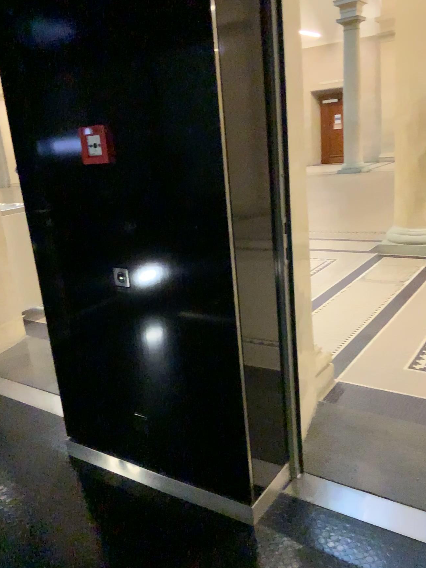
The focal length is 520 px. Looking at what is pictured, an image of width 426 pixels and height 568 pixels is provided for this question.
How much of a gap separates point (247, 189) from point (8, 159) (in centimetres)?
283

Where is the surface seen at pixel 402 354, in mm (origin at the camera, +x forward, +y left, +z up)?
(3314, -1194, -445)

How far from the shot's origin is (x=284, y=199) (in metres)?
1.95

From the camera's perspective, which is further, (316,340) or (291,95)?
(316,340)

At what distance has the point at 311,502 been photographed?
6.93 ft

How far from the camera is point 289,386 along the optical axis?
85.1 inches

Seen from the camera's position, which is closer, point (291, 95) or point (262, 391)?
point (262, 391)

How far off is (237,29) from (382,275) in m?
3.58

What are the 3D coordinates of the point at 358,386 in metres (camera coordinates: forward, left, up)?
(2.98, -0.82, -0.58)

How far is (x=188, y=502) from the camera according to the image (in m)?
2.17

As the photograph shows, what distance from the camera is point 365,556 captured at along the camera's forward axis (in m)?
1.82

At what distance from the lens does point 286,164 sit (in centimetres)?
204

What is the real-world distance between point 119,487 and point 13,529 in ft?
1.48

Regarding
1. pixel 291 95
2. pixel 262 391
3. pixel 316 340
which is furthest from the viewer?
pixel 316 340

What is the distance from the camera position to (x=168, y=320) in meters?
1.99

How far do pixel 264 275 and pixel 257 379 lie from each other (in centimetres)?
38

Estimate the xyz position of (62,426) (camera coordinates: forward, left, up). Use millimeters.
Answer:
(2831, 816, -770)

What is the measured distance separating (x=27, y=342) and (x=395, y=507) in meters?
3.05

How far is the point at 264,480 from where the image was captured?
6.53ft

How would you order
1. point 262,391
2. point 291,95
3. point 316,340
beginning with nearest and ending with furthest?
point 262,391
point 291,95
point 316,340

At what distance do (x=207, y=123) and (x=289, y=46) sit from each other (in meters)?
0.81

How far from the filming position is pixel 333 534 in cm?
194
